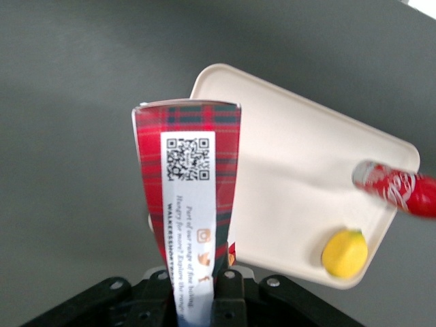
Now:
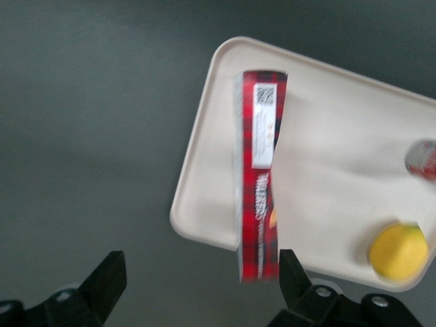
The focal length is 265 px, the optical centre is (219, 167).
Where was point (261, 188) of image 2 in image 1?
moved
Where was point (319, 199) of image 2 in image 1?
[282, 207]
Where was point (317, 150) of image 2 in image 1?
[281, 164]
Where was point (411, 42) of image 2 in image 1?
[356, 81]
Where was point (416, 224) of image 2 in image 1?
[360, 230]
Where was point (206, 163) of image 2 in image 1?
hidden
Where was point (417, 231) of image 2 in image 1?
[360, 237]
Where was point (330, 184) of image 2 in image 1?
[291, 194]
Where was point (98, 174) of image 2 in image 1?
[81, 175]
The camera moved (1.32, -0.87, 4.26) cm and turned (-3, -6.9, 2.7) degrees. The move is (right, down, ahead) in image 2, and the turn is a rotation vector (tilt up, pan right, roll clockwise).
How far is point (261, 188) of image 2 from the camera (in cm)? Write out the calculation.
In image 1: it moved, so can't triangulate
Estimated depth ≈ 26.3 cm
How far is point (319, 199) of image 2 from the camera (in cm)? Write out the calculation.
In image 1: (282, 207)
Lens distortion: small
Without the rotation = (282, 207) rotated by (3, 6.9, -2.7) degrees = (318, 190)
Shift in y = 190 - 199 = -9 px, too small to triangulate
Estimated depth ≈ 36.8 cm
